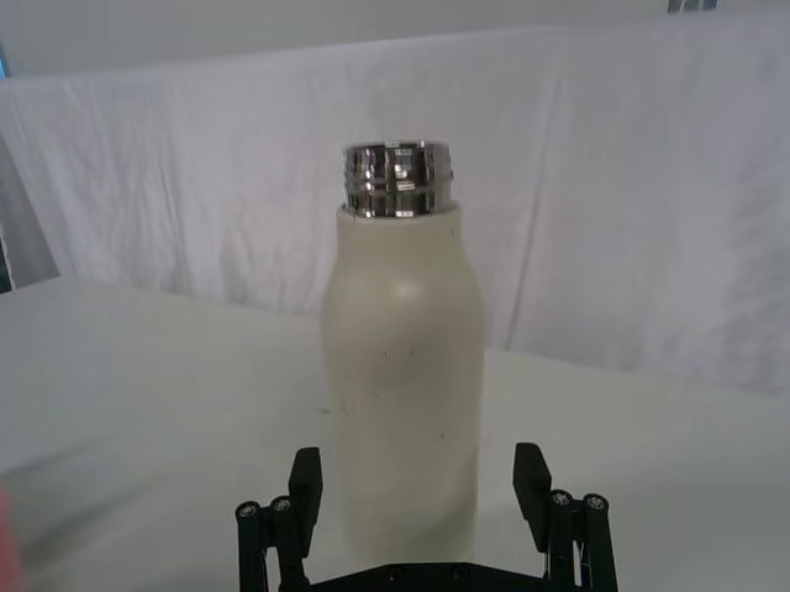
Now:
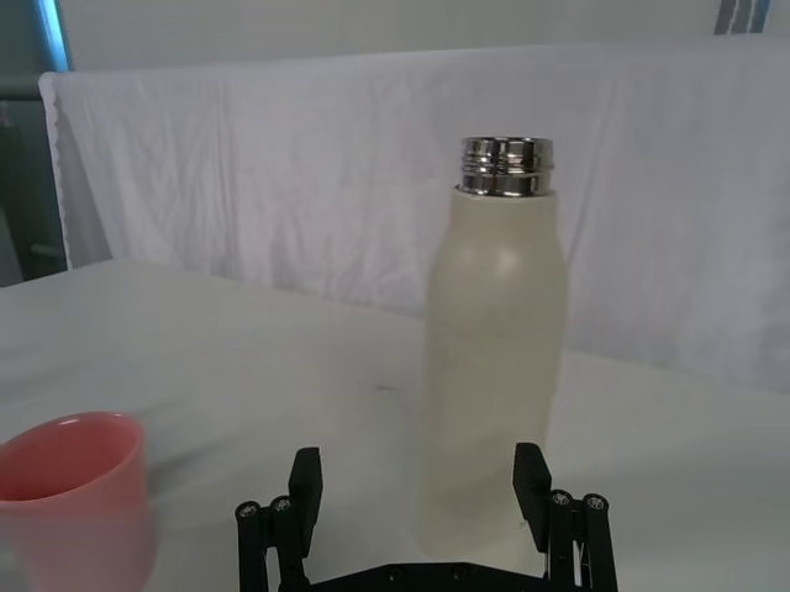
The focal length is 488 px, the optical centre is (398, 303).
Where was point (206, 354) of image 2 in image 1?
[143, 381]
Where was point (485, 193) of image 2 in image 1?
[373, 214]
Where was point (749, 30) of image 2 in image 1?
[702, 7]
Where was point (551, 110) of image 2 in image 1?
[497, 101]
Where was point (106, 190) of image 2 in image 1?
[46, 204]
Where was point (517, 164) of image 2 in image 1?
[407, 178]
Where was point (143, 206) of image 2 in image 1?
[86, 220]
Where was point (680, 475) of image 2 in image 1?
[642, 494]
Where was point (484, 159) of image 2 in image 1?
[368, 174]
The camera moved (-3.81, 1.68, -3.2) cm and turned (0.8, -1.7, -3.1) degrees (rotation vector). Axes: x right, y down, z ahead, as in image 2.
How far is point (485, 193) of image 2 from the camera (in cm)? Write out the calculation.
Match in image 1: (373, 214)
Lens distortion: small
Without the rotation = (373, 214) rotated by (-0.8, 1.7, 3.1) degrees = (392, 220)
Parallax in x = 392 - 485 = -93 px
Pixels from centre = 392 - 398 = -6 px
Depth = (focal length * move right - pixels from centre * move ahead) / parallax = (488 * (-3.81) - (-6) * (-3.2)) / (-93) = (-1859.28 - 19.2) / (-93) = -1878.48 / (-93) = 20.2 cm
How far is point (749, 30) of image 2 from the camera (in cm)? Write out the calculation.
Match in image 1: (702, 7)
Lens distortion: small
Without the rotation = (702, 7) rotated by (-0.8, 1.7, 3.1) degrees = (736, 28)
Parallax in x = 736 - 749 = -13 px
Pixels from centre = 736 - 398 = 338 px
Depth = (focal length * move right - pixels from centre * move ahead) / parallax = (488 * (-3.81) - 338 * (-3.2)) / (-13) = (-1859.28 - (-1081.6)) / (-13) = -777.68 / (-13) = 59.8 cm
